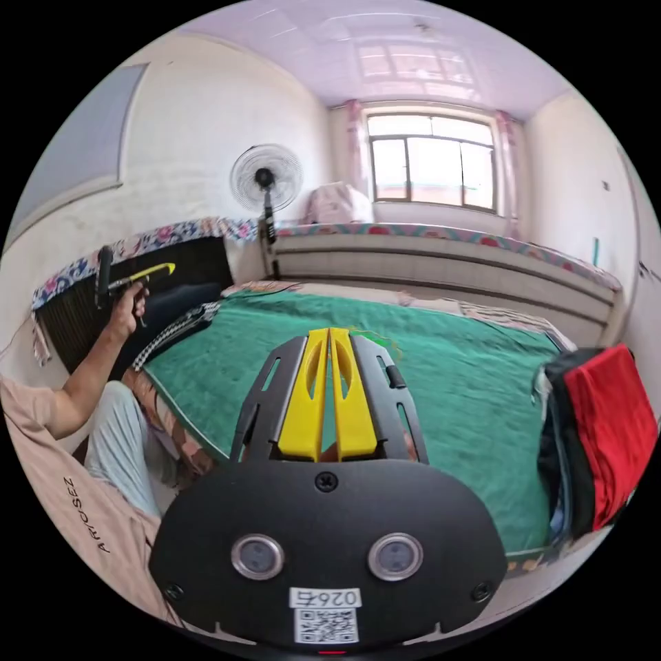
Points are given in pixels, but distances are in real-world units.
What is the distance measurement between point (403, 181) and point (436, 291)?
2.62 meters

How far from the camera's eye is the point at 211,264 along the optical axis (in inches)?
46.37

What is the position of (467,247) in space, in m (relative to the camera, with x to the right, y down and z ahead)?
(0.954, -0.624, 1.064)

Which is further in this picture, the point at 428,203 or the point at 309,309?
the point at 428,203

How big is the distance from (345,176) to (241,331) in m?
3.38

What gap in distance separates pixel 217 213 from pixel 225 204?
0.12m

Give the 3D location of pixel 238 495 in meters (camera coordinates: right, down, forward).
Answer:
(-0.026, 0.044, 0.040)

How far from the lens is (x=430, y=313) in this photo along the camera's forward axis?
2.260ft

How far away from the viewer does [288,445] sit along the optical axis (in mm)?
61

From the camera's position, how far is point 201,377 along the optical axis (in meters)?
0.48

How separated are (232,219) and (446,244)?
1.62 m

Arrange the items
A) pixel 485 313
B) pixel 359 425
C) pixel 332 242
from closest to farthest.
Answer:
pixel 359 425 < pixel 485 313 < pixel 332 242

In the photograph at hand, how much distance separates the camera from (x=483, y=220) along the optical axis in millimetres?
2155

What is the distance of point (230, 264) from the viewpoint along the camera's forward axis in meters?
1.34

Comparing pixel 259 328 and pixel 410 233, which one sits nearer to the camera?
pixel 259 328

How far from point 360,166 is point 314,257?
7.805ft

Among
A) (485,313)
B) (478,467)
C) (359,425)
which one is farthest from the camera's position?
(485,313)

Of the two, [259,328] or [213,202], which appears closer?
[259,328]

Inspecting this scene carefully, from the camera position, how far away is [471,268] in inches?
43.94

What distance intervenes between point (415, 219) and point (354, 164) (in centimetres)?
138.5

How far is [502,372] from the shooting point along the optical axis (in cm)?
39.0

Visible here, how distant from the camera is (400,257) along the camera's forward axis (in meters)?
1.31

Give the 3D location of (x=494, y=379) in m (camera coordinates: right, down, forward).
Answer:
(0.420, 0.107, 0.381)
